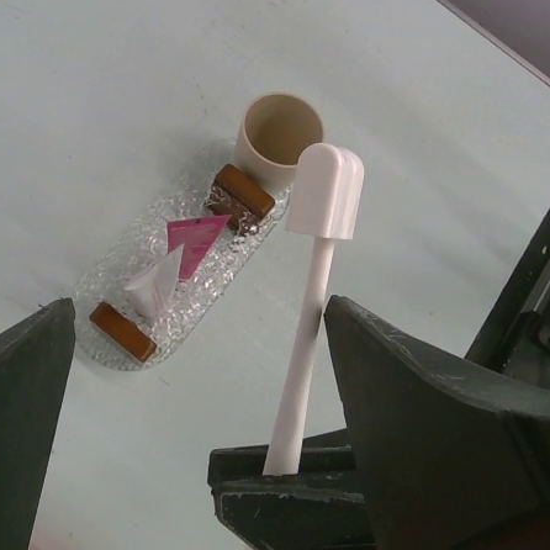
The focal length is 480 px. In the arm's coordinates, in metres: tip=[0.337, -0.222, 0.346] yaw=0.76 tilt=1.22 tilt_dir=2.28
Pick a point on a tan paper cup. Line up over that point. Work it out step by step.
Tan paper cup: pixel (280, 125)
Spot straight below the gripper: (161, 388)
Offset right in the picture ≈ 0.111 m
Offset up in the picture ≈ 0.252 m
Picture right, in the arm's axes = (cos(yaw), sin(yaw)) = (cos(0.76), sin(0.76)) = (0.725, 0.689)
Picture up, in the arm's axes = (-sin(yaw), cos(yaw)) = (-0.689, 0.725)
Move = offset right · picture right + offset up · picture up = 0.111 · (0.725, 0.689) + 0.252 · (-0.689, 0.725) = (-0.093, 0.259) m
New position = tip + move = (0.337, -0.222) + (-0.093, 0.259) = (0.244, 0.037) m
Distance to move = √((-0.093)² + 0.259²) = 0.275 m
Already lined up (within 0.02 m)? 0.275 ≥ 0.02, so no
